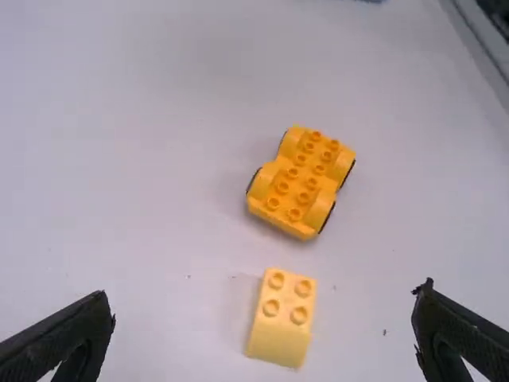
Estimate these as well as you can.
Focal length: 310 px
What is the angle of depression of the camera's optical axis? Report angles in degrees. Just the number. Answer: 54
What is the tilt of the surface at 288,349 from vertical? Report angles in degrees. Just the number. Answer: 39
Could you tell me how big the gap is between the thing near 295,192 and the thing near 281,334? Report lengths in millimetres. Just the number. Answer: 29
